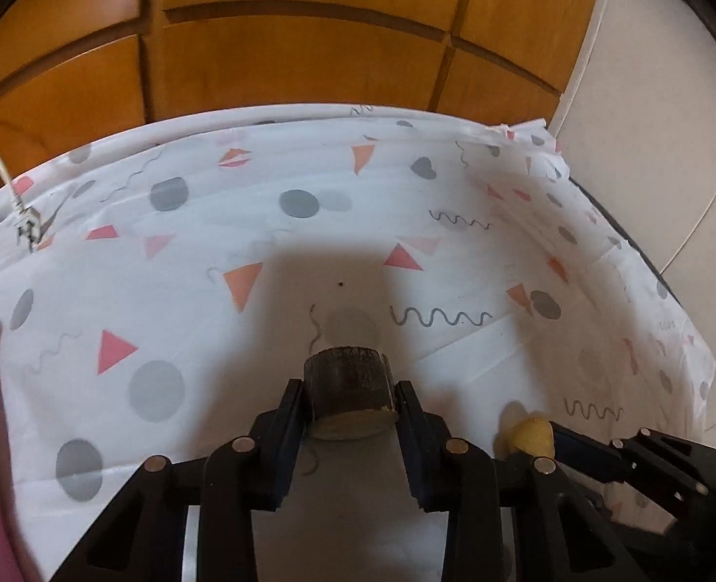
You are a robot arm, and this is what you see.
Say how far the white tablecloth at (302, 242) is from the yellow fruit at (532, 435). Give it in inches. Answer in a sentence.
Taking depth into account, the white tablecloth at (302, 242) and the yellow fruit at (532, 435) are 6.8 inches apart.

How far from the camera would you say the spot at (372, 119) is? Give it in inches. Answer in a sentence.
From the viewpoint of this photo, the spot at (372, 119) is 13.9 inches away.

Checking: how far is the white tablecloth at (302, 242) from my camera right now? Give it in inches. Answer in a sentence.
From the viewpoint of this photo, the white tablecloth at (302, 242) is 7.6 inches away.

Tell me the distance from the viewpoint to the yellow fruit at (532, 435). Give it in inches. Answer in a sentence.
The estimated depth of the yellow fruit at (532, 435) from the camera is 4.4 inches.

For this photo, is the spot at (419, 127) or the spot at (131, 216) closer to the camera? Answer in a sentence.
Between the spot at (419, 127) and the spot at (131, 216), the one that comes first in depth is the spot at (131, 216).

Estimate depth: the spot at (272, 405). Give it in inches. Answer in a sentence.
In this image, the depth of the spot at (272, 405) is roughly 4.7 inches.

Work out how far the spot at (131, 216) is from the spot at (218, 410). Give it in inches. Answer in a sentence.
From the spot at (131, 216) to the spot at (218, 410) it is 6.3 inches.

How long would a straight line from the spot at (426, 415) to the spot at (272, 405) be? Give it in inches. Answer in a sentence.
The real-world distance between the spot at (426, 415) and the spot at (272, 405) is approximately 2.6 inches.

